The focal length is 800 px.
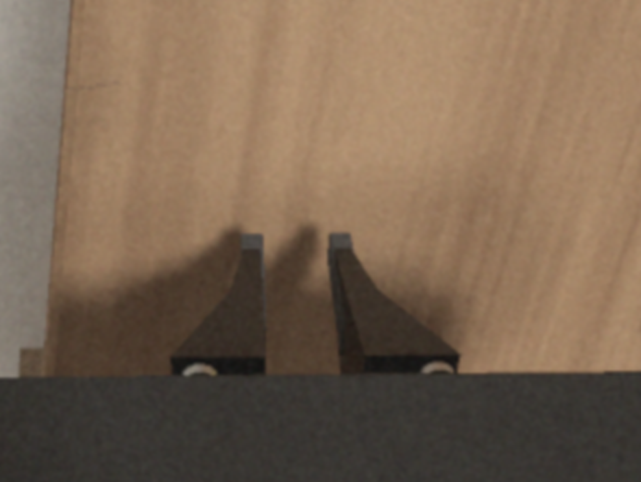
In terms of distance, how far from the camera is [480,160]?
0.615 feet

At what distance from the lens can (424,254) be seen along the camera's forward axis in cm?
19.4

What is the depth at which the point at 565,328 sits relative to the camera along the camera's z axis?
21.8 cm

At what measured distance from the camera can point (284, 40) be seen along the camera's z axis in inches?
6.33

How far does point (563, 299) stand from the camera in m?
0.21

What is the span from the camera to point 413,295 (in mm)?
199

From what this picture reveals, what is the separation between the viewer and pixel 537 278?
208 mm
